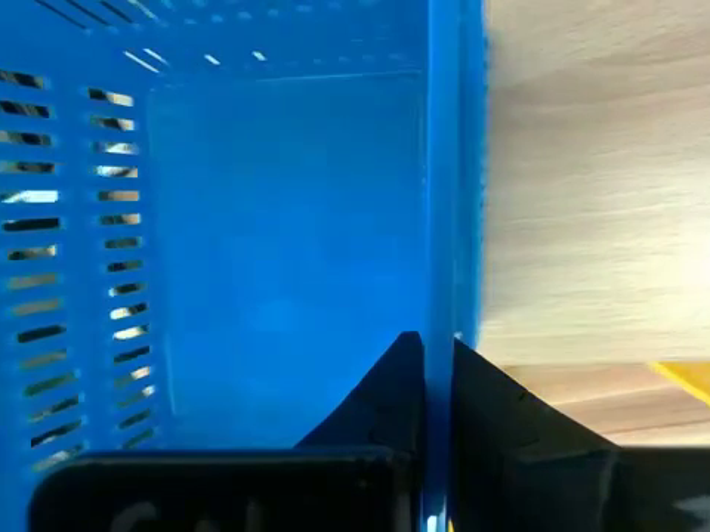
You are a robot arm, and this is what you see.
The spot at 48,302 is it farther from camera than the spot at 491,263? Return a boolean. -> False
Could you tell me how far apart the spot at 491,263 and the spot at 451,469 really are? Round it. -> 5 in.
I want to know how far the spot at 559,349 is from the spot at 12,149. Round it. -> 8 in.
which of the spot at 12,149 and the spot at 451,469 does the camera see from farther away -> The spot at 12,149.
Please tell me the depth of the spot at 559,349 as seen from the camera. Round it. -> 8 in.
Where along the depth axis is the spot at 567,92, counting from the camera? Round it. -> 6 in.
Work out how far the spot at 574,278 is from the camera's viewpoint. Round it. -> 7 in.
